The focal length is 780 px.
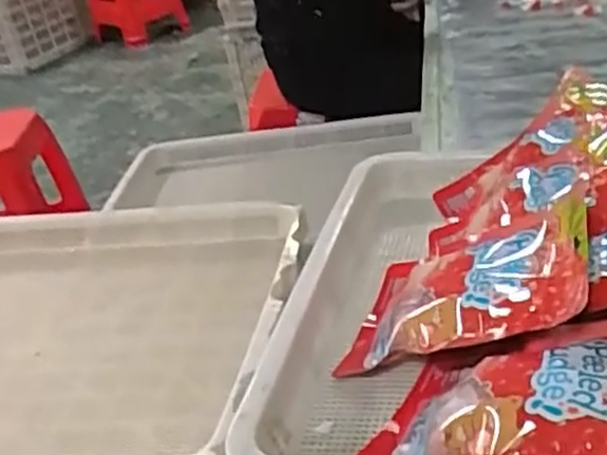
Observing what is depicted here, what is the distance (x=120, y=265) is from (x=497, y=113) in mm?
561

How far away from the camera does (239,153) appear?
5.494 feet

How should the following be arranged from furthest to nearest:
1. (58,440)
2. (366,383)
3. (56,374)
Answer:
(56,374)
(58,440)
(366,383)

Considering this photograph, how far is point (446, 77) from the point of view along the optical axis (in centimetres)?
121.4

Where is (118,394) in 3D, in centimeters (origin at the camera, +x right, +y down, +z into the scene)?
(-19.7, 18.0, 85.1)

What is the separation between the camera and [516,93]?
1135 millimetres

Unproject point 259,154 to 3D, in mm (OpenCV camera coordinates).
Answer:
(-90, -151, 1682)

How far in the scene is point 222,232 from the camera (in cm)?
107.8

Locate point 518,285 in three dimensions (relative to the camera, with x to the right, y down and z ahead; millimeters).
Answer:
(156, 42, 549)

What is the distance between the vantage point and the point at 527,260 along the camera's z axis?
1.839ft

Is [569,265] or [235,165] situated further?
[235,165]

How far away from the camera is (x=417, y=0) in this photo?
203.7 centimetres

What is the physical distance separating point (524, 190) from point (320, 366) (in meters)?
0.234

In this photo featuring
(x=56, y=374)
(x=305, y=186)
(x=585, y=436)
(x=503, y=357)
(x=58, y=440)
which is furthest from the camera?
(x=305, y=186)

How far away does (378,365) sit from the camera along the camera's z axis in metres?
0.590

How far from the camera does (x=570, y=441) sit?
0.422 meters

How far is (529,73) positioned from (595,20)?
0.777ft

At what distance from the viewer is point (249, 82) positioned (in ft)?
8.299

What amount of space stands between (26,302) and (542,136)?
2.273ft

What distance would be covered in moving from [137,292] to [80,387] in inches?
6.75

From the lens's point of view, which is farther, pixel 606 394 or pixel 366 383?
pixel 366 383

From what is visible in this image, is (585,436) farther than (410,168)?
No

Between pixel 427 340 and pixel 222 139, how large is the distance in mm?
1162
